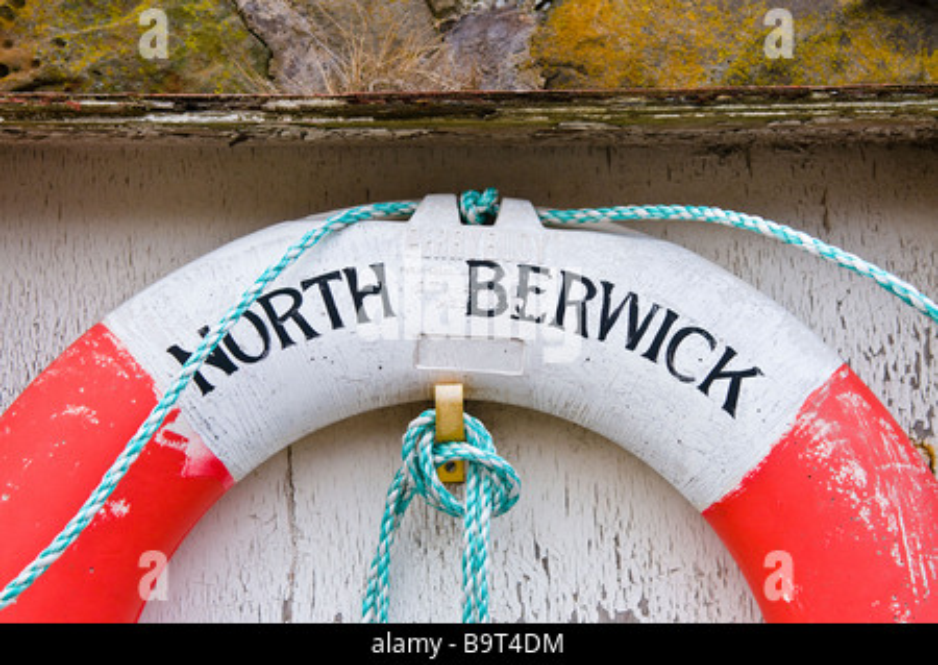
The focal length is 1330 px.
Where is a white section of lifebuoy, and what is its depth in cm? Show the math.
Position in the image: (486, 334)
Opposite edges: (111, 315), (836, 359)
Size in pixels = √((836 − 111)² + (359 − 315)²) = 726 px
Physical size ≈ 49.0 cm
Distance = focal length × physical size / size in pixels = 1330 × 49.0 / 726 = 89.8 cm
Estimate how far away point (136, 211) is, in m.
1.002
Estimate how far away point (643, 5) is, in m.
0.960
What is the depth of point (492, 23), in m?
0.968
